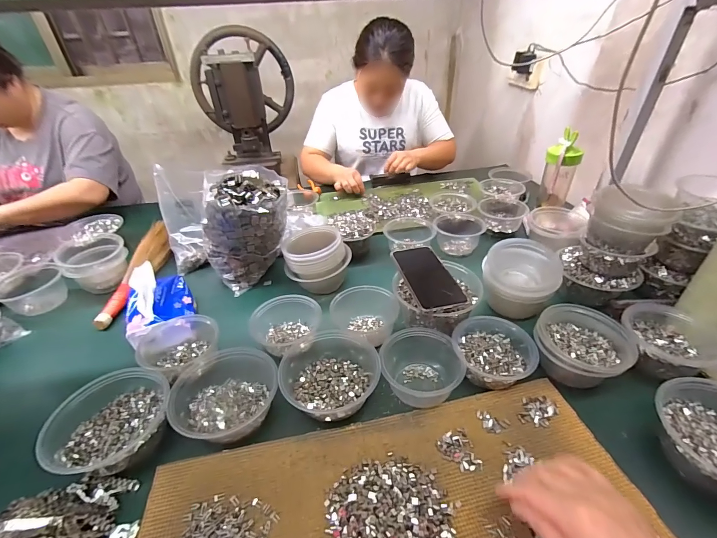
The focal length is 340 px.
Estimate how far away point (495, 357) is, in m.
0.48
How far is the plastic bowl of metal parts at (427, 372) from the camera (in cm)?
47.9
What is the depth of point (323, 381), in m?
0.46
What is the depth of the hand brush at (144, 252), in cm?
73.1
